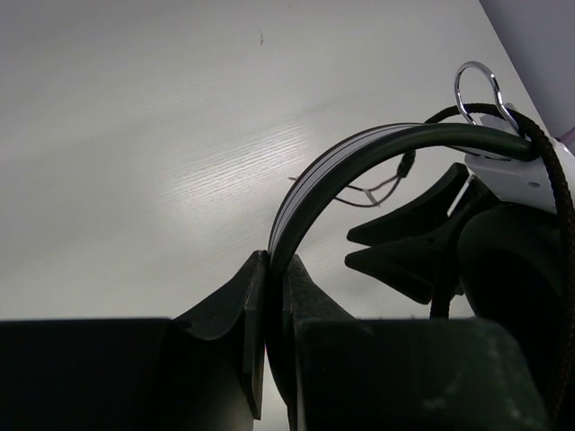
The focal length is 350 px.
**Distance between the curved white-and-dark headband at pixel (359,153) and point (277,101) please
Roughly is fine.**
About 41 cm.

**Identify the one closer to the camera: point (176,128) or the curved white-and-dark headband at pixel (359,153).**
The curved white-and-dark headband at pixel (359,153).

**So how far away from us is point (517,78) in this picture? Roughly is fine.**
About 66 cm.

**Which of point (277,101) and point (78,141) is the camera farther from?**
Point (277,101).

